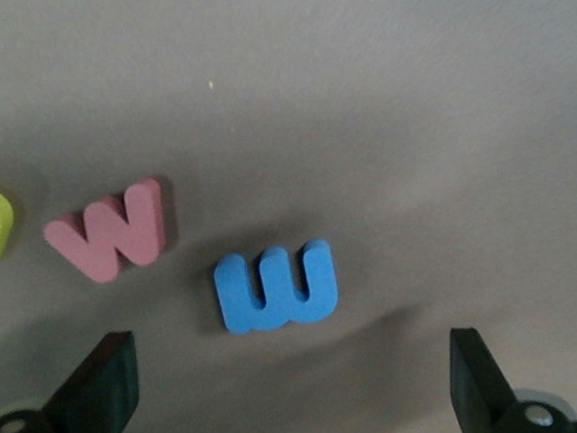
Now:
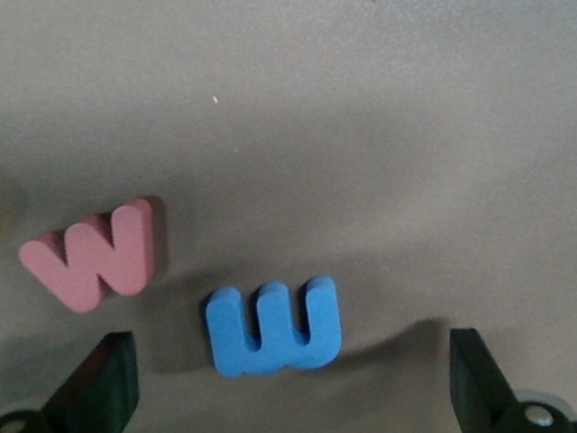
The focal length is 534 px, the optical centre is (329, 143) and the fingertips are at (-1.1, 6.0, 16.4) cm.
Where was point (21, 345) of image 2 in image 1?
[50, 317]
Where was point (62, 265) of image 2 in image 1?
[83, 242]
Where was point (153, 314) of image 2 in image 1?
[166, 282]
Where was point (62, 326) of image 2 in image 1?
[85, 297]
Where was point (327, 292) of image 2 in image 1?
[322, 252]
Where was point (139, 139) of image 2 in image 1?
[144, 124]
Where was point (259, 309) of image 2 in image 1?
[262, 272]
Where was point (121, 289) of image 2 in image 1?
[137, 260]
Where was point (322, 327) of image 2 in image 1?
[319, 285]
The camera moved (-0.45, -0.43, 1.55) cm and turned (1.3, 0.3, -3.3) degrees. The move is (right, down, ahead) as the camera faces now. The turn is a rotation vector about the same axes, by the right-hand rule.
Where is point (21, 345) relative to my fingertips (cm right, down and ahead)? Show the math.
Match in image 1: (50, 317)
Lens distortion: small
Corrected for the turn = (50, 317) rotated by (-1.3, -0.3, 3.3) degrees = (34, 314)
Disparity in y = 314 - 345 = -31 px
Pixels from centre = 314 - 143 = 171 px
Depth = (focal length * move down - pixels from centre * move ahead) / disparity = (534 * (-0.43) - 171 * 1.55) / (-31) = (-229.62 - 265.05) / (-31) = -494.67 / (-31) = 16.0 cm
Right of the camera ≈ -9.4 cm
Down from the camera ≈ 6.1 cm
Offset = (right, down, depth) - fingertips = (-9.4, 6.1, 16.0) - (-1.1, 6.0, 16.4) = (-8.3, 0.1, -0.4) cm
Between the fingers? no
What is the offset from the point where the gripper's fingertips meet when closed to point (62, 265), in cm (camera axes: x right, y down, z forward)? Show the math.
Match in image 1: (83, 242)
Lens distortion: small
Corrected for the turn = (83, 242) rotated by (-1.3, -0.3, 3.3) degrees = (73, 240)
Disparity in y = 240 - 265 = -25 px
Pixels from centre = 240 - 143 = 97 px
Depth = (focal length * move down - pixels from centre * move ahead) / disparity = (534 * (-0.43) - 97 * 1.55) / (-25) = (-229.62 - 150.35) / (-25) = -379.97 / (-25) = 15.2 cm
Right of the camera = (x - centre x) * depth / focal length = (62 - 329) * 15.2 / 534 = -7.6 cm
Down from the camera = (y - centre y) * depth / focal length = (265 - 143) * 15.2 / 534 = 3.5 cm
Offset = (right, down, depth) - fingertips = (-7.6, 3.5, 15.2) - (-1.1, 6.0, 16.4) = (-6.5, -2.5, -1.2) cm
Between the fingers? no
